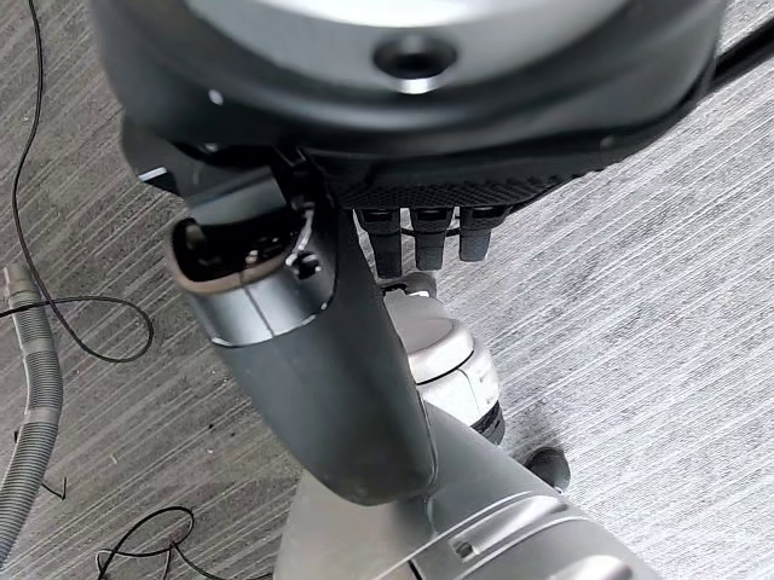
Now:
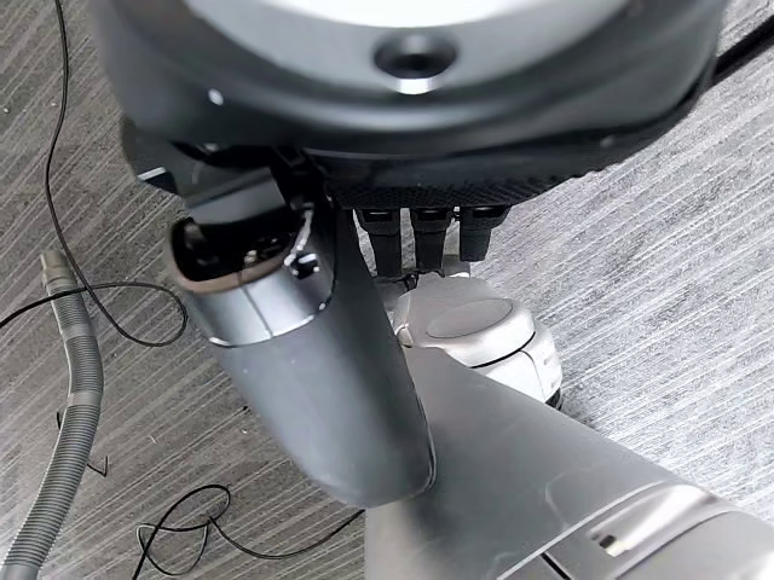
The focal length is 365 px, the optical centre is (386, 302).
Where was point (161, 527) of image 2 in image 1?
[121, 552]
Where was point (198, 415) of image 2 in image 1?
[162, 433]
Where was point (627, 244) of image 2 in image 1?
[582, 265]
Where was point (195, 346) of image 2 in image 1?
[160, 362]
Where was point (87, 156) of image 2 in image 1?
[58, 170]
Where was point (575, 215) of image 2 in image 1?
[533, 237]
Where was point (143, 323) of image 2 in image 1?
[107, 339]
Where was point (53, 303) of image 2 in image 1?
[15, 317]
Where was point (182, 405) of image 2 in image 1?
[145, 423]
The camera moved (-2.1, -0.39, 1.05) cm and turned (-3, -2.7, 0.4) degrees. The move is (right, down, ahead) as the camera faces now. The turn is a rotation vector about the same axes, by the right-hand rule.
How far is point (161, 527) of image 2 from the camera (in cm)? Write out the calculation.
In image 1: (121, 552)
Lens distortion: small
With the camera's turn undone = (121, 552) rotated by (3, 2.7, -0.4) degrees = (156, 519)
Parallax in y = 519 - 527 = -8 px, too small to triangulate
Depth ≈ 71.0 cm
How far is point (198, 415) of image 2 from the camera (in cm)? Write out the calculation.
In image 1: (162, 433)
Lens distortion: small
With the camera's turn undone = (162, 433) rotated by (3, 2.7, -0.4) degrees = (189, 410)
Parallax in x = 189 - 198 = -9 px, too small to triangulate
Depth ≈ 64.4 cm
